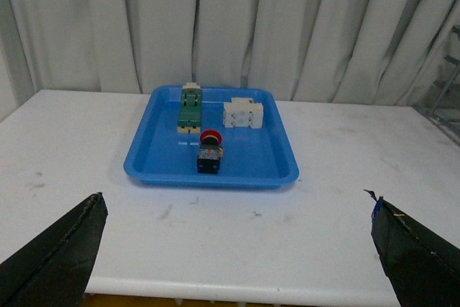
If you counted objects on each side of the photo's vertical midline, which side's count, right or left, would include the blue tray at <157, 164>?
left
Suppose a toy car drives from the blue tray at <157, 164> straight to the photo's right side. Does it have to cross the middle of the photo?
yes
